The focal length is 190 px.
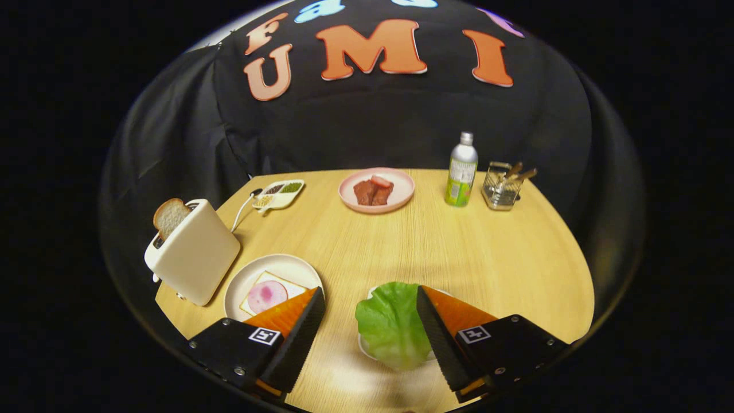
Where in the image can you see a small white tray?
[367, 349]

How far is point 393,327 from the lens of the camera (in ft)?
0.53

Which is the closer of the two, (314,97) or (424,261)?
(424,261)

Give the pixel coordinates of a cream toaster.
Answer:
(195, 256)

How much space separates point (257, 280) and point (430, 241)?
0.35 m

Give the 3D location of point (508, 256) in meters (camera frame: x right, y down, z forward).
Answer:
(0.275, 0.099, 0.296)

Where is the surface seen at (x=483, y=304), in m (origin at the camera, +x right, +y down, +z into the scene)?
(0.178, 0.167, 0.230)

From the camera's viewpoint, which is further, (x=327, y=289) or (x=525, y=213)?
(x=525, y=213)

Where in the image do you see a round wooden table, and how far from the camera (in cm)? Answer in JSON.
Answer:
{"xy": [458, 252], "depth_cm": 33.0}

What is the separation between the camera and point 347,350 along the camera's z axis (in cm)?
19.8

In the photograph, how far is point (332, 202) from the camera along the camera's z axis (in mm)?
521

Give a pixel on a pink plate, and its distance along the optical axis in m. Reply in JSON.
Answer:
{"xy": [401, 197], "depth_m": 0.486}

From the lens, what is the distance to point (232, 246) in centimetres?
34.4

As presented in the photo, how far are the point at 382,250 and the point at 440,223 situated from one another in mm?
150

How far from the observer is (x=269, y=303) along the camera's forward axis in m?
0.24

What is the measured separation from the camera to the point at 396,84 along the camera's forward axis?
489mm

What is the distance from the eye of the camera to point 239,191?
2.226 ft

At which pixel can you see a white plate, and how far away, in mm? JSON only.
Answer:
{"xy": [247, 281], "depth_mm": 290}

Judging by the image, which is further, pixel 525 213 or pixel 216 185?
pixel 216 185

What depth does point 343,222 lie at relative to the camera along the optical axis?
44.5 centimetres

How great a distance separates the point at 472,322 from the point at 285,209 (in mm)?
546

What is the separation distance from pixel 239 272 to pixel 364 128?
658mm

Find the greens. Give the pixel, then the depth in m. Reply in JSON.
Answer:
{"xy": [392, 327], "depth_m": 0.159}
